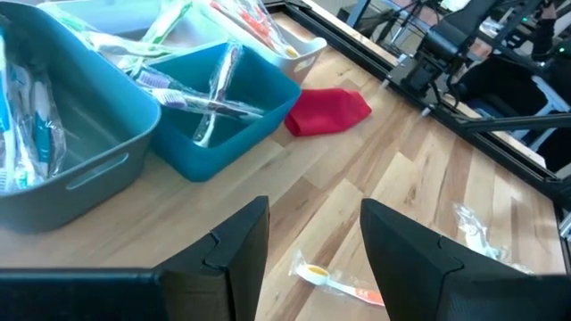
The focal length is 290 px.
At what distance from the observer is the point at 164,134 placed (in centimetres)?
27.8

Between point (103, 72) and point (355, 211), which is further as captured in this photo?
point (355, 211)

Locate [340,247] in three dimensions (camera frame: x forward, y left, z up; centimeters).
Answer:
(32.6, -6.0, -9.5)

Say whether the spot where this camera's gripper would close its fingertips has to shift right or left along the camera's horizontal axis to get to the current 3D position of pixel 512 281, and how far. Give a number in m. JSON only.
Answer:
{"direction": "right", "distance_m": 0.023}

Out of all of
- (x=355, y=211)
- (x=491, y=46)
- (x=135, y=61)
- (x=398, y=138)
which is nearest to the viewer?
(x=135, y=61)

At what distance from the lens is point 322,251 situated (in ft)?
1.03

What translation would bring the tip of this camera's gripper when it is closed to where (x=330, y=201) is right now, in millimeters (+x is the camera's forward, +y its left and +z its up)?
(256, -44, -29)

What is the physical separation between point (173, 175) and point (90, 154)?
7.9 cm

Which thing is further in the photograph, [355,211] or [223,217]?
[355,211]

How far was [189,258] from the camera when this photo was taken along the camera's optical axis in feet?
0.20

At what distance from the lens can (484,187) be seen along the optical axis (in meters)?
0.52

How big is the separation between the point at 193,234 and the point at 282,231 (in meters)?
0.09

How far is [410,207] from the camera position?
41.3cm

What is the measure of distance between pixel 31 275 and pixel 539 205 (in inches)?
29.23

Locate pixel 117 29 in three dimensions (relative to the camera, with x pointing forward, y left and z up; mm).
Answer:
(391, 232, 182)

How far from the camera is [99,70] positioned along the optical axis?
0.887 ft

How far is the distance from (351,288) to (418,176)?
25.2 cm

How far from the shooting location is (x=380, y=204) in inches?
3.79

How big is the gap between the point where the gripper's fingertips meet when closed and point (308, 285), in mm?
202

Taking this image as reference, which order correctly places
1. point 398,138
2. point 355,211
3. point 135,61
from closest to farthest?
point 135,61
point 355,211
point 398,138

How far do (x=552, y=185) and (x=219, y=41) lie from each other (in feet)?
2.25

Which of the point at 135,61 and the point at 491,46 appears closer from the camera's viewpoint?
the point at 135,61

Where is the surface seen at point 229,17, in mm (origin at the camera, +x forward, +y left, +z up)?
(415, 83, 210)

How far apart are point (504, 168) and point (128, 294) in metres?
0.74

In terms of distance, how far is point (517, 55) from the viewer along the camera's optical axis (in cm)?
141.2

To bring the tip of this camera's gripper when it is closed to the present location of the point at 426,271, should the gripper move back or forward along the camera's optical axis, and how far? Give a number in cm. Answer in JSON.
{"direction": "back", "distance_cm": 4.6}

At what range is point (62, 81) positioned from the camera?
1.004 feet
